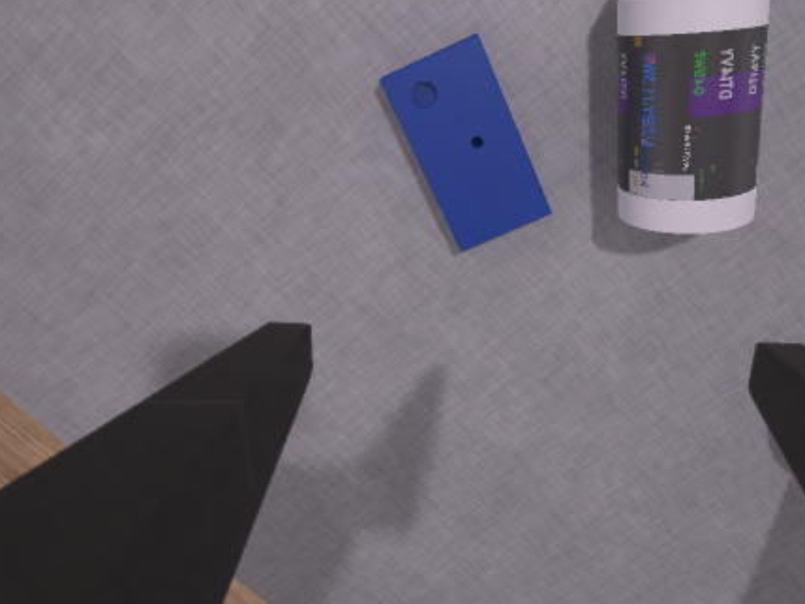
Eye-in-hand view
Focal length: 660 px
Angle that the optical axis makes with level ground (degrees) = 65
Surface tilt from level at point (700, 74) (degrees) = 12
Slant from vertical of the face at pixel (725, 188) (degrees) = 77
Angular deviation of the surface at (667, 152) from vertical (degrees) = 56
